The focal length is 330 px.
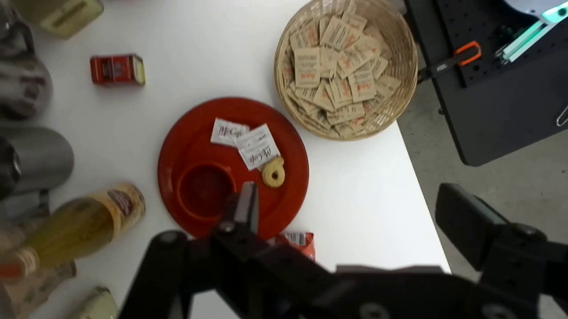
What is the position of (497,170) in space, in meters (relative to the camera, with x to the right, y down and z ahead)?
(1.018, 0.048, 1.567)

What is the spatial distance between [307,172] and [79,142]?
1.330ft

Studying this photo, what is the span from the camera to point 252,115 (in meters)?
0.59

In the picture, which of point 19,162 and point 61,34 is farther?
point 61,34

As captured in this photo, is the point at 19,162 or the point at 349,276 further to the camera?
the point at 19,162

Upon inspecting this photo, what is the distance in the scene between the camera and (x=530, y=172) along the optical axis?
62.01 inches

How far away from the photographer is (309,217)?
0.61 meters

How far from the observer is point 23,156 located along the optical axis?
455 millimetres

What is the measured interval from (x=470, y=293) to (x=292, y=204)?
0.52 m

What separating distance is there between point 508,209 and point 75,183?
1779 millimetres

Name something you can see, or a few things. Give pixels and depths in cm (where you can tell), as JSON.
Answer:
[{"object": "counter", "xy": [368, 190], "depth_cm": 60.8}, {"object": "packet", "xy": [305, 249]}]

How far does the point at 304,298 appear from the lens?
0.08m

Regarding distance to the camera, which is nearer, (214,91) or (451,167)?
(214,91)

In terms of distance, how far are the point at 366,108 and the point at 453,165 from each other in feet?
3.90

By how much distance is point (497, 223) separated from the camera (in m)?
0.12

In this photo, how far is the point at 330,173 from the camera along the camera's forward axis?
602mm

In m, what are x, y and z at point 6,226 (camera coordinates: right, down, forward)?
(-0.421, 0.099, 0.491)

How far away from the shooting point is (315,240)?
60.9cm
